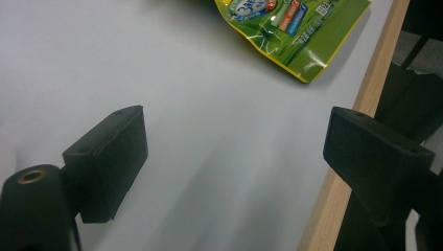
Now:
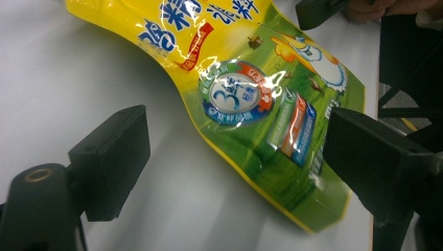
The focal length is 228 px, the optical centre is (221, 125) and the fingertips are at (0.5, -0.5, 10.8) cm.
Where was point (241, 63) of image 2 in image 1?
out of view
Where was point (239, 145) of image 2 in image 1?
[252, 29]
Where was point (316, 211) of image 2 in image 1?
[304, 64]
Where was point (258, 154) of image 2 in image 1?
[263, 32]
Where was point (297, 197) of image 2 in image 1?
[290, 55]
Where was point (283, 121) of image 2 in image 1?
[281, 13]
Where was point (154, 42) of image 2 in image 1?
out of view
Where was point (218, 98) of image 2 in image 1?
[240, 10]
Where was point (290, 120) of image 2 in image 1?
[286, 12]
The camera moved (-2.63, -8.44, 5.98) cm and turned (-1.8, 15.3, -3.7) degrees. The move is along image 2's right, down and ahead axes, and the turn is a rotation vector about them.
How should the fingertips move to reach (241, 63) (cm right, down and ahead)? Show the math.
In image 1: out of view, so can't triangulate
Depth: about 12.2 cm
Right of the camera = (x - centre x) * depth / focal length = (241 - 221) * 12.2 / 228 = 1.1 cm
Down from the camera = (y - centre y) * depth / focal length = (63 - 125) * 12.2 / 228 = -3.3 cm
Offset = (right, down, depth) - fingertips = (1.1, -3.3, 12.2) - (0.5, -0.5, 10.8) = (0.6, -2.8, 1.4) cm
Between the fingers? no
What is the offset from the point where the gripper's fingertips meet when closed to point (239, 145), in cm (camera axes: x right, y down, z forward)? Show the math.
In image 1: (252, 29)
Lens distortion: small
With the camera's turn undone = (252, 29) rotated by (1.8, -15.3, 3.7) degrees = (197, 21)
Shift in y = 21 - 145 = -124 px
Pixels from centre = 21 - 125 = -104 px
Depth = (focal length * move down - pixels from centre * move ahead) / shift = (228 * (-8.44) - (-104) * 5.98) / (-124) = (-1924.32 - (-621.92)) / (-124) = -1302.4 / (-124) = 10.5 cm
Right of the camera = (x - centre x) * depth / focal length = (239 - 221) * 10.5 / 228 = 0.8 cm
Down from the camera = (y - centre y) * depth / focal length = (145 - 125) * 10.5 / 228 = 0.9 cm
Offset = (right, down, depth) - fingertips = (0.8, 0.9, 10.5) - (0.5, -0.5, 10.8) = (0.3, 1.4, -0.3) cm
Between the fingers? maybe
